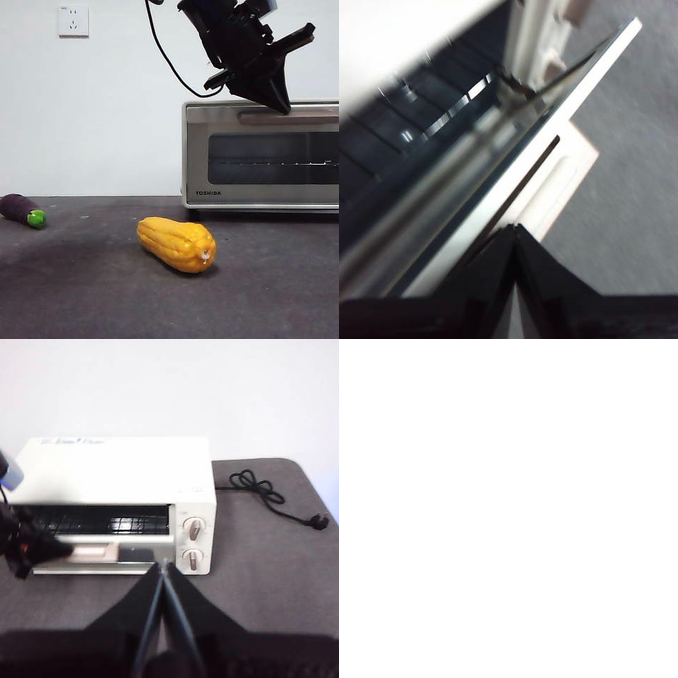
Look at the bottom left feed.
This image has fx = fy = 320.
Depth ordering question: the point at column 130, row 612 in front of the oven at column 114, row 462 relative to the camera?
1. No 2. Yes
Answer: 2
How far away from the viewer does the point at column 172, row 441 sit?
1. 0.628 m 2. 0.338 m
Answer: 1
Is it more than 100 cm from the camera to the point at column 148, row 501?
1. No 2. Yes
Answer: 1
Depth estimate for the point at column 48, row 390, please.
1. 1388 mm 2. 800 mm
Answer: 2
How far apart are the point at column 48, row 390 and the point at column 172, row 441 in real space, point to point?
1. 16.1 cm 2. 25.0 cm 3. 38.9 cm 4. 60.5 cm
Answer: 3
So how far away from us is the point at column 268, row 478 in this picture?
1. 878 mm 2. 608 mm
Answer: 1
